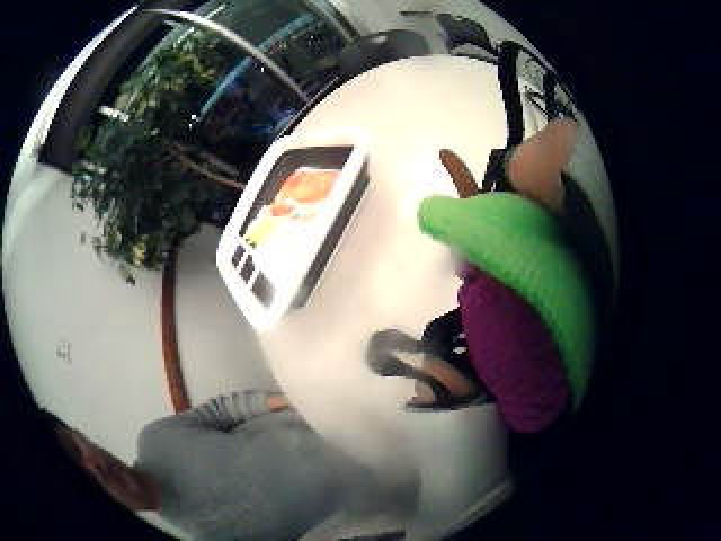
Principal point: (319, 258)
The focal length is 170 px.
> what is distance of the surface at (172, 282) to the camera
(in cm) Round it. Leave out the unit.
120
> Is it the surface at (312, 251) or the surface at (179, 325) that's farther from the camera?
surface at (179, 325)
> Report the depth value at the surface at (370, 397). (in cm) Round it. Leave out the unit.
24
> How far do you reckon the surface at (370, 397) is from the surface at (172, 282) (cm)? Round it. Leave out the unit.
166
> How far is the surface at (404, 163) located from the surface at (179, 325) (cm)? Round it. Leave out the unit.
154
